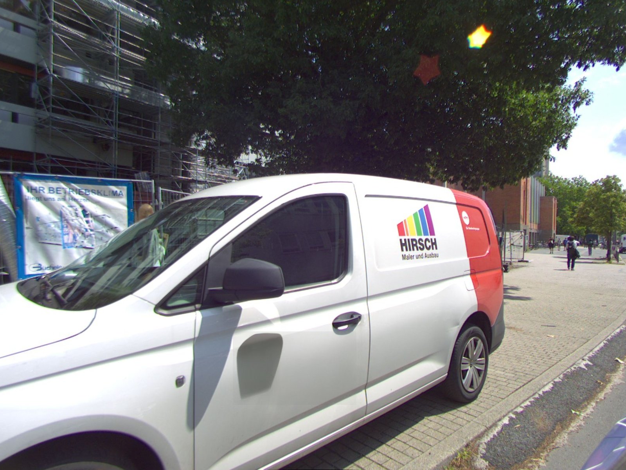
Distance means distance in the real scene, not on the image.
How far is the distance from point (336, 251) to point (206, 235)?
2.93ft

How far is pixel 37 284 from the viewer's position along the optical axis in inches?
94.2

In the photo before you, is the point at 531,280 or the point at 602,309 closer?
the point at 602,309

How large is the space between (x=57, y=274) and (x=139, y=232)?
63 cm

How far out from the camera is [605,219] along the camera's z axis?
27.6 metres

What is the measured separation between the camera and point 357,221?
97.8 inches

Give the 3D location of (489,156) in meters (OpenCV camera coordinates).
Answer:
(7.48, -3.21, 16.32)

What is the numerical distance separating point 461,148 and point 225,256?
1336 cm

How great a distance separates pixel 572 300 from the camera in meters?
8.38

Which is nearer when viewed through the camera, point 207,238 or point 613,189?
point 207,238

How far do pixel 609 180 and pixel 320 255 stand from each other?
33.5 metres

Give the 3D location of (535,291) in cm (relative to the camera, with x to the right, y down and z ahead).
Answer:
(546, 134, 948)

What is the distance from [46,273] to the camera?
101 inches

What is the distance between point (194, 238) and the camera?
1.85 metres

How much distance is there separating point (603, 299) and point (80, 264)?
33.9 ft

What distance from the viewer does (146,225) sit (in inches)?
111

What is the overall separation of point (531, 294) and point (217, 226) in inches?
370

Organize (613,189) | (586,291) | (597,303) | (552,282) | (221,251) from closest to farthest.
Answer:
(221,251), (597,303), (586,291), (552,282), (613,189)

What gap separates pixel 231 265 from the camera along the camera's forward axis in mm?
3476

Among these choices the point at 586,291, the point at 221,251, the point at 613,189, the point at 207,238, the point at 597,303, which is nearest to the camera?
the point at 207,238

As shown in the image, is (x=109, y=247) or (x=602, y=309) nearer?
(x=109, y=247)

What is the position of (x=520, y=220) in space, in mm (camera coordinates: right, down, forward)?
(23323, -1553, 43416)

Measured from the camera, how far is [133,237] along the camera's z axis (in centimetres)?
290
